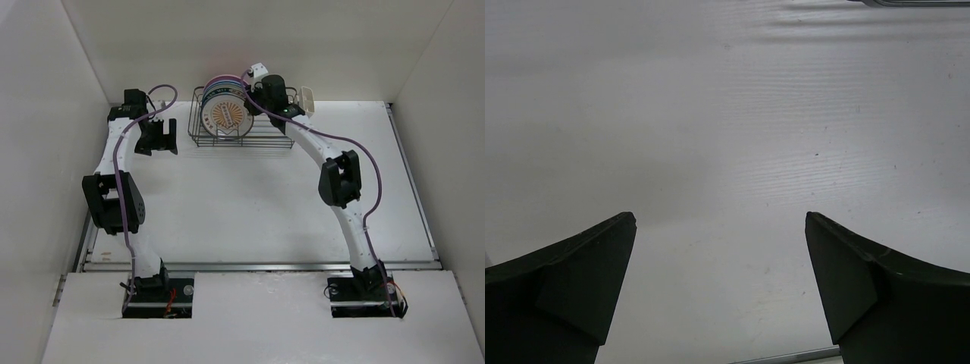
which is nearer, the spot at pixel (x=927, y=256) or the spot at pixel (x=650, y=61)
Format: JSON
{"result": "spot at pixel (x=650, y=61)"}
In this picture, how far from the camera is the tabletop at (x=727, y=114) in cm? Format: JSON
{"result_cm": 26.1}
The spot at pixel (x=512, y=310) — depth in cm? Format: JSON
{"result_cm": 6.8}
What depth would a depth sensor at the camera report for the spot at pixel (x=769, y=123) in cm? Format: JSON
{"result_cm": 26.9}
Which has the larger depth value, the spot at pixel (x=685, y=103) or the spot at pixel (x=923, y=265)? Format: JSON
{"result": "spot at pixel (x=685, y=103)"}
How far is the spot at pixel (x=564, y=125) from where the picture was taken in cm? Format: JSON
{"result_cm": 24.8}
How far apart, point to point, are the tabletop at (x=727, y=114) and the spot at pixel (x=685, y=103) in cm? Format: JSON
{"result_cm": 3.8}
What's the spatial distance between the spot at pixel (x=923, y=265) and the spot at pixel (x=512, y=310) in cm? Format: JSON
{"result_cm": 10.4}
